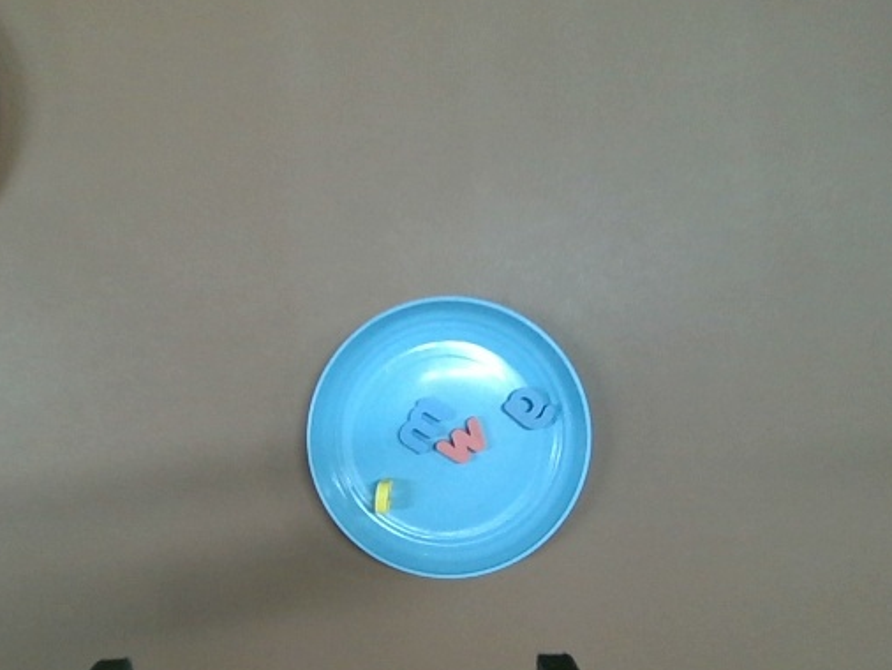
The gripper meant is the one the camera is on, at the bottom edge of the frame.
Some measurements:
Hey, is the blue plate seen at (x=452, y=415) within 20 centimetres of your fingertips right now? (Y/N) N
